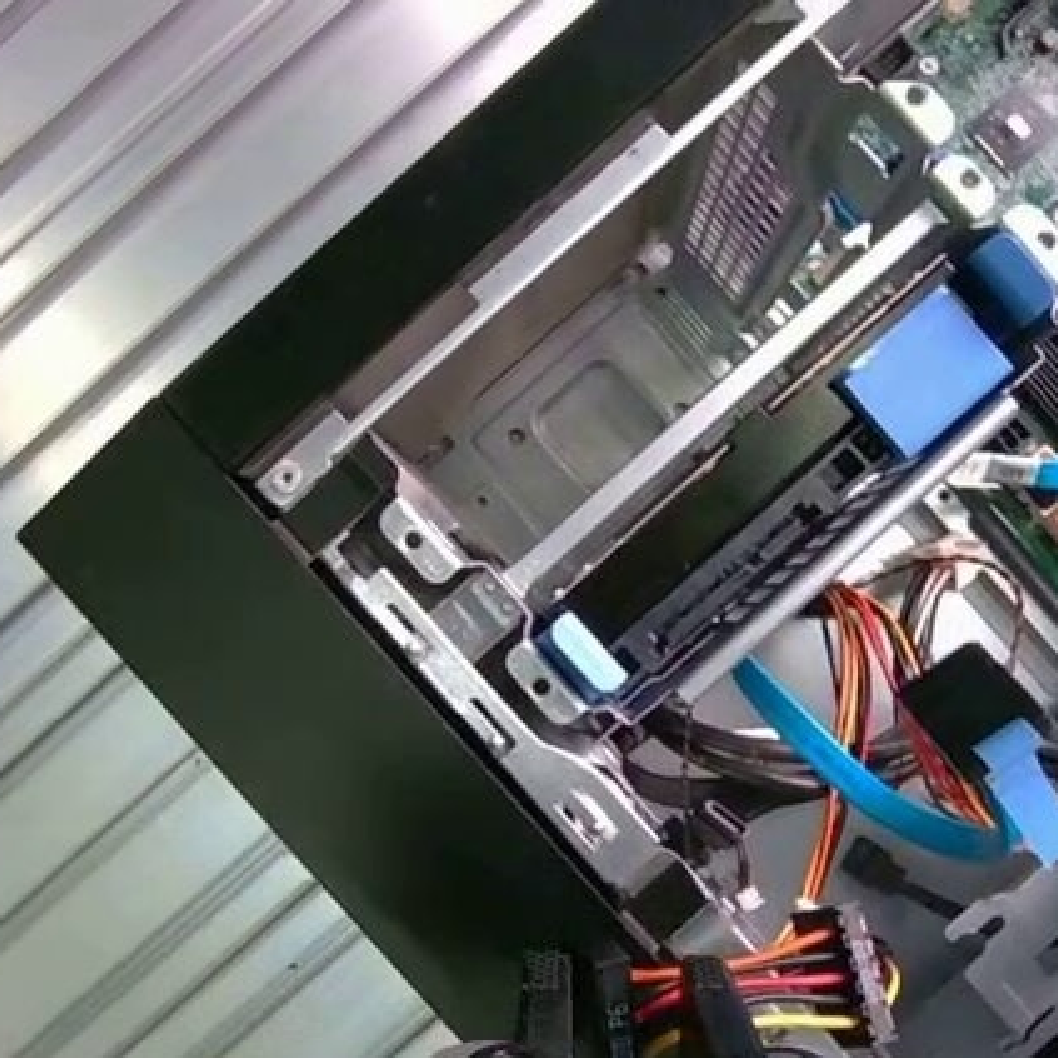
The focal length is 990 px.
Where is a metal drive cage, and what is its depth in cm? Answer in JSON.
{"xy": [589, 426], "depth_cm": 34.0}
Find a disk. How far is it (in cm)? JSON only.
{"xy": [764, 539], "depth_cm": 19.0}
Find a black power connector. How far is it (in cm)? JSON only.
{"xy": [856, 966], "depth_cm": 17.5}
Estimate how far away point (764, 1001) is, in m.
0.171
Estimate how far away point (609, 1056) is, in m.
0.159
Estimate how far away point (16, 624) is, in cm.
35.0
